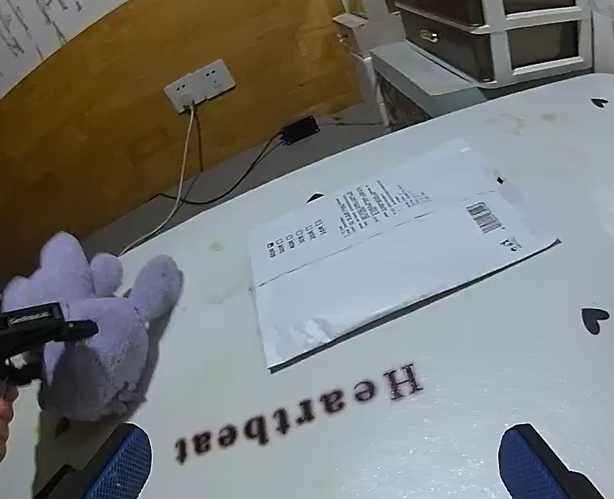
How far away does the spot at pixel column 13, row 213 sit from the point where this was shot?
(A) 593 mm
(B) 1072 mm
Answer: (B) 1072 mm
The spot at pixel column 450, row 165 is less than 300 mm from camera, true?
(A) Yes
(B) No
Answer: (B) No
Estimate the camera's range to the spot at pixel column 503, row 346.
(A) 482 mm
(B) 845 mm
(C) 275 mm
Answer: (C) 275 mm
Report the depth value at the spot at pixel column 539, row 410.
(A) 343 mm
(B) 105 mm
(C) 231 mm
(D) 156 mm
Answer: (C) 231 mm
